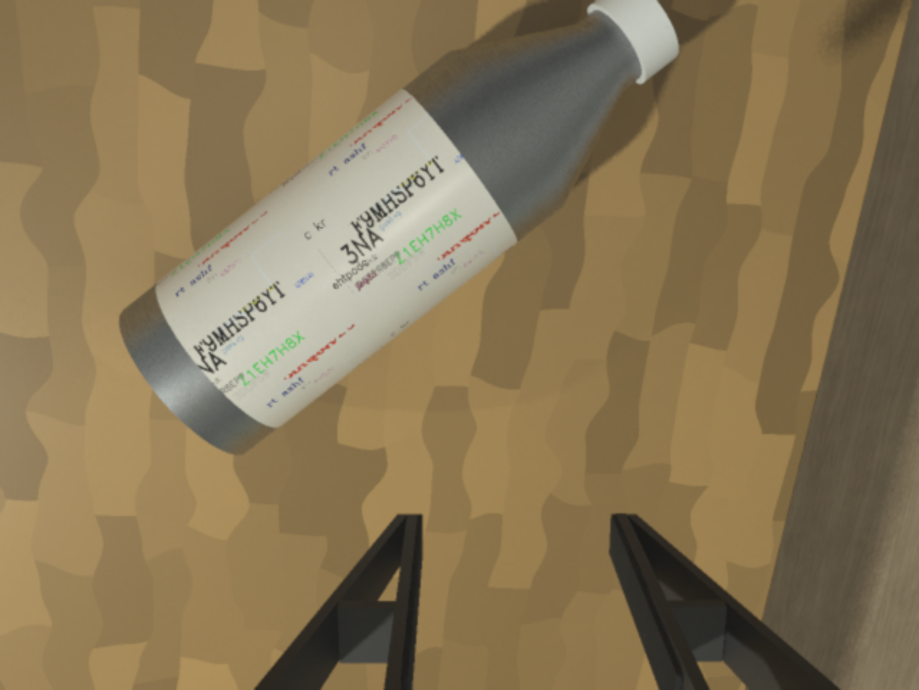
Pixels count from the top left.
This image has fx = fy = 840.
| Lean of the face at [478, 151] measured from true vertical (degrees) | 80 |
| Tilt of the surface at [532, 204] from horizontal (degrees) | 37 |
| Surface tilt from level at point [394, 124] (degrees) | 56 |
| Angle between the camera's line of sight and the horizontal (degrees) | 70 |
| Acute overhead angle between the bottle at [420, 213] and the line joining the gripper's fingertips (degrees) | 37 |
